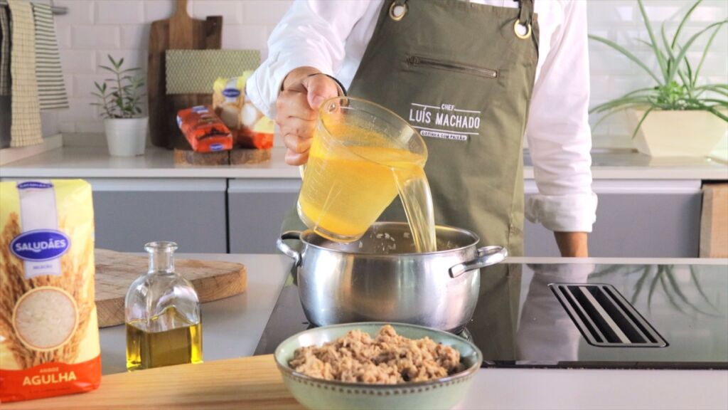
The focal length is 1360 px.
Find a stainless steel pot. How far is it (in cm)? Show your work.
Pixel: (390, 277)
Endpoints: (298, 275), (502, 260)
Size in the image = √((502 - 298)² + (275 - 260)²) = 205 px
Actual size ≈ 24.2 cm
Distance from the camera = focal length × actual size / size in the image = 1360 × 24.2 / 205 = 160.5 cm
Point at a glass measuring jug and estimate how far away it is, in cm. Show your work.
Pixel: (365, 173)
Endpoints: (331, 98), (421, 250)
Size in the image = √((421 - 331)² + (250 - 98)²) = 177 px
Actual size ≈ 22.1 cm
Distance from the camera = focal length × actual size / size in the image = 1360 × 22.1 / 177 = 169.8 cm
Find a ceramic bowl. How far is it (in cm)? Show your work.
Pixel: (377, 391)
Endpoints: (278, 369), (473, 374)
Size in the image = √((473 - 278)² + (374 - 369)²) = 195 px
Actual size ≈ 19.5 cm
Distance from the camera = focal length × actual size / size in the image = 1360 × 19.5 / 195 = 136.0 cm
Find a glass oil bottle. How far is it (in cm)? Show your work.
Pixel: (162, 314)
Endpoints: (161, 241), (163, 365)
Size in the image = √((163 - 161)² + (365 - 241)²) = 124 px
Actual size ≈ 14.3 cm
Distance from the camera = focal length × actual size / size in the image = 1360 × 14.3 / 124 = 156.8 cm
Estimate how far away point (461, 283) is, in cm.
163.6
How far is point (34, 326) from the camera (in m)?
1.425
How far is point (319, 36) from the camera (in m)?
2.227
